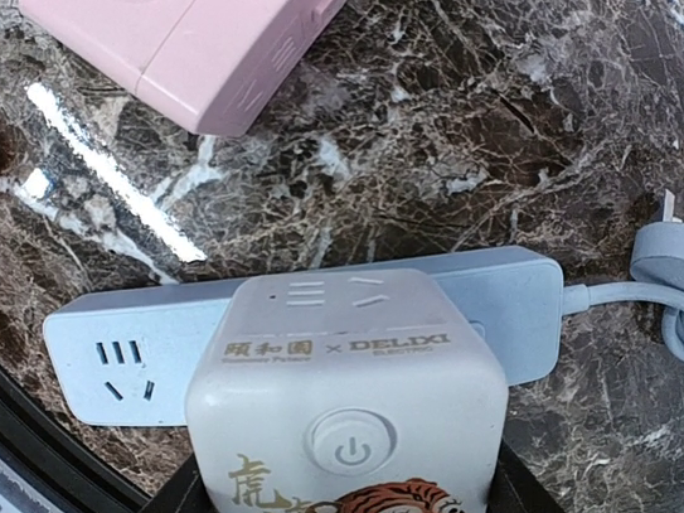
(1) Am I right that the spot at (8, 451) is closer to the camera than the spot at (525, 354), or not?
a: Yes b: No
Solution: b: No
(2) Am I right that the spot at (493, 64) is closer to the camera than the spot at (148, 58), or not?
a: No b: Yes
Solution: a: No
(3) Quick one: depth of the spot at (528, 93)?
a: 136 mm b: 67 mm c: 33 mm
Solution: a: 136 mm
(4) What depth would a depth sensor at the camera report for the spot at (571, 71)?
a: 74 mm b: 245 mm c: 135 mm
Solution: c: 135 mm
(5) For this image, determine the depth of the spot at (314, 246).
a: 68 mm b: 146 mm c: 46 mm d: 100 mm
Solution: b: 146 mm
